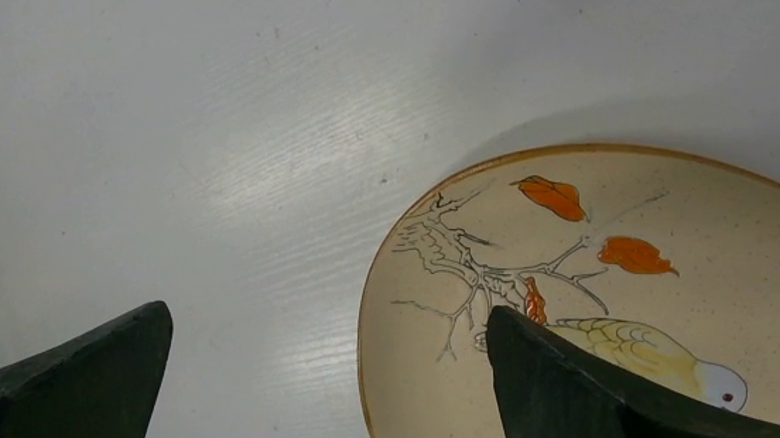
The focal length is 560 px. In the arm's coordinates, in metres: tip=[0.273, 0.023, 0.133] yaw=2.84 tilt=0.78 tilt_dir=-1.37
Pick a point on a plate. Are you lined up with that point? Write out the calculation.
Plate: pixel (643, 252)
Where the gripper would land if lowered straight down: (440, 244)
Error right in the image ~ 0.080 m
Error up in the image ~ 0.003 m
Image right, in the arm's axes = (cos(yaw), sin(yaw)) = (cos(2.84), sin(2.84)) = (-0.955, 0.297)
Image up, in the arm's axes = (-sin(yaw), cos(yaw)) = (-0.297, -0.955)
Move = error right * image right + error up * image up = 0.080 * (-0.955, 0.297) + 0.003 * (-0.297, -0.955) = (-0.077, 0.021) m
Goal = tip + move = (0.273, 0.023) + (-0.077, 0.021) = (0.196, 0.044) m
Length of the move = sqrt((-0.077)**2 + 0.021**2) = 0.080 m
Lined up (within 0.02 m)? 0.080 >= 0.02, so no
